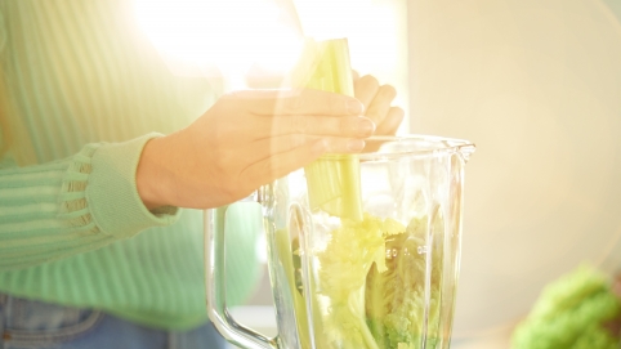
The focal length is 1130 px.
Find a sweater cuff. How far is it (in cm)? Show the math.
Pixel: (121, 191)
Edges: (108, 143), (133, 235)
Apparent span = √((133 − 108)² + (235 − 143)²) = 95 px
True span ≈ 7.2 cm
Distance from the camera = focal length × true span / apparent span = 1130 × 7.2 / 95 = 85.6 cm
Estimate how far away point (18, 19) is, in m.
1.003
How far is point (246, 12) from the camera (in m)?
1.120
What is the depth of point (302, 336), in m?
0.897
